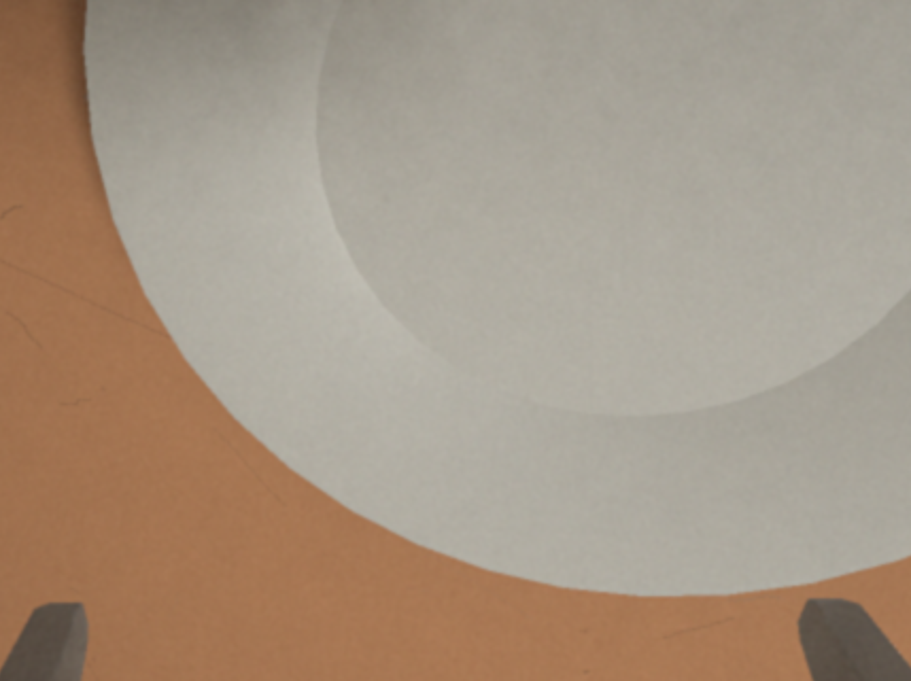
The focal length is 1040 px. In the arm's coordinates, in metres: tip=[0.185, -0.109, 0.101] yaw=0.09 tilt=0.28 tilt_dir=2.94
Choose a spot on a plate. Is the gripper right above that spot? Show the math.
Plate: pixel (585, 208)
Going straight down, the gripper lands at: (559, 154)
Error right in the picture ≈ 0.007 m
Error up in the picture ≈ -0.012 m
Picture right, in the arm's axes = (cos(yaw), sin(yaw)) = (cos(0.09), sin(0.09)) = (0.996, 0.090)
Picture up, in the arm's axes = (-sin(yaw), cos(yaw)) = (-0.090, 0.996)
Move = error right × picture right + error up × picture up = 0.007 × (0.996, 0.090) + (-0.012) × (-0.090, 0.996) = (0.008, -0.011) m
Goal = tip + move = (0.185, -0.109) + (0.008, -0.011) = (0.193, -0.120) m
Distance to move = √(0.008² + (-0.011)²) = 0.014 m
Lined up (within 0.02 m)? 0.014 < 0.02, so yes
